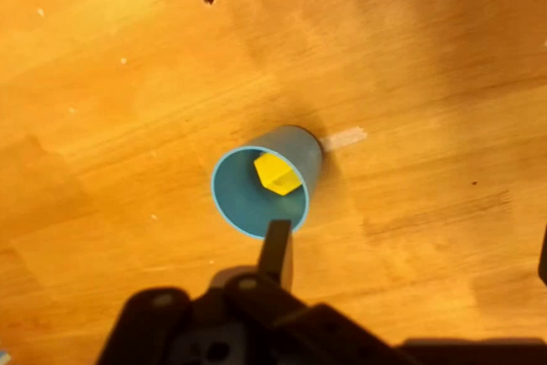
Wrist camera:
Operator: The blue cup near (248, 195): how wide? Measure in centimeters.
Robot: ~9.5 cm
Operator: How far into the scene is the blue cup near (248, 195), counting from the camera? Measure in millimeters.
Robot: ~394 mm
